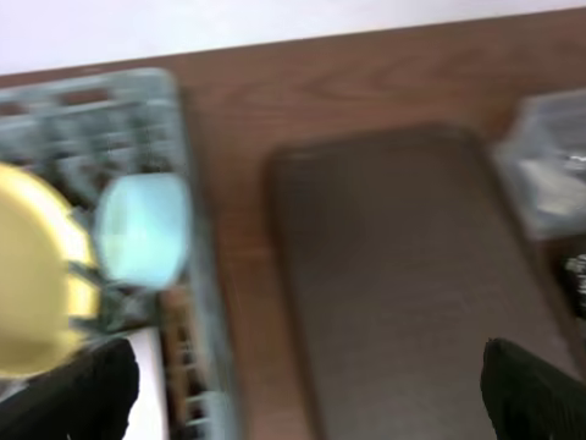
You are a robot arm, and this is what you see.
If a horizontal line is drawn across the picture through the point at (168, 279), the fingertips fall below it.
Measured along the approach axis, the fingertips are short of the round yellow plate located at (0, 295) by 20.8 centimeters.
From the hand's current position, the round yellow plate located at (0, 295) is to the left.
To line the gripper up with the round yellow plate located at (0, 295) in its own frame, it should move 26.6 centimeters left and 13.7 centimeters down.
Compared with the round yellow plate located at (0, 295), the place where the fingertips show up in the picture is lower.
